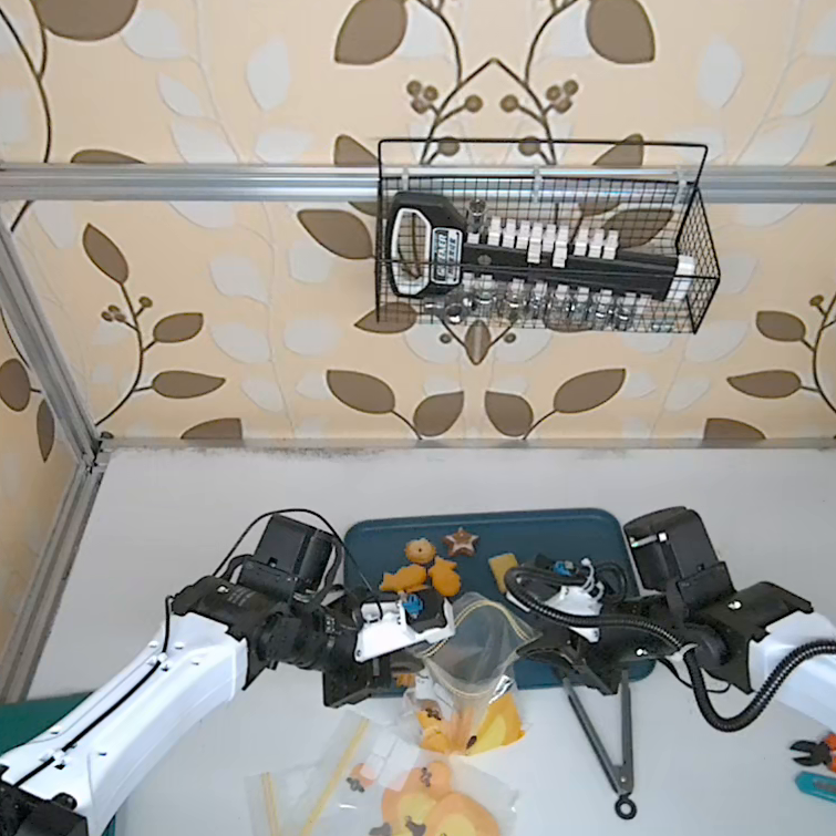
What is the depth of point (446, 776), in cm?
90.6
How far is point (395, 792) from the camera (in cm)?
89.9
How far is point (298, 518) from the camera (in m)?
0.705
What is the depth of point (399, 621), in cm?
70.2
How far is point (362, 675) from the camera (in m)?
0.724
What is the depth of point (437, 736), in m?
0.885
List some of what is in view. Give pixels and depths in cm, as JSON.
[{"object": "clear zip bag yellow strip", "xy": [319, 813], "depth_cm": 88.3}]
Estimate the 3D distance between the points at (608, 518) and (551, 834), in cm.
45.1
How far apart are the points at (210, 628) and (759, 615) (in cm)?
41.4
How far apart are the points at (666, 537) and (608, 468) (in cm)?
57.7
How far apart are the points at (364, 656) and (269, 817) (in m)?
0.275
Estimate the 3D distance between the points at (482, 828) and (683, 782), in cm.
23.2
